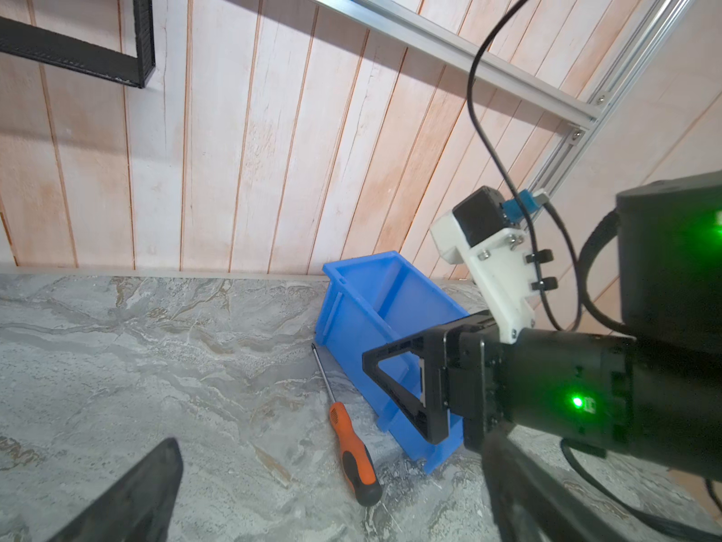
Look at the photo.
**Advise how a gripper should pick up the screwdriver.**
Grasp it across the middle of its thick handle, with one jaw on each side.

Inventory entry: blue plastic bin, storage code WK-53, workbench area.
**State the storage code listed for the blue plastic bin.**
WK-53

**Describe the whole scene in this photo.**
A black robot arm with a gripper and a small camera mounted on it reaches in from the right over a gray marbled surface. A blue plastic bin and a screwdriver with an orange and black handle sit on the surface. Behind them is a wall of pale wooden planks with a metal rail running across it.

**How far away from the viewer does the screwdriver located at (349,446) sit? A rough figure will do. Spell it out.**
Thirty-one centimetres

**Check which of the spot at (213,453) and the spot at (104,340) is farther from the camera.**
The spot at (104,340)

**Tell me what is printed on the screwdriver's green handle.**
The screwdriver's handle is orange and black, not green, and no printing is readable on it.

**How much distance lies between the spot at (37,474) and the screwdriver located at (349,446), point to point? A rough figure will do. Spell it out.**
Twenty-seven centimetres

